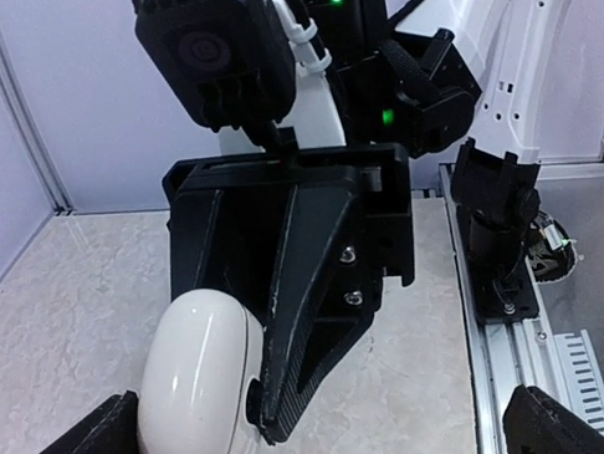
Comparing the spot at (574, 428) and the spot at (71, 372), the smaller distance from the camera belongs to the spot at (574, 428).
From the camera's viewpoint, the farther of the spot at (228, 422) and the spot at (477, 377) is the spot at (477, 377).
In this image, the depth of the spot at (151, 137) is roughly 71.1 cm.
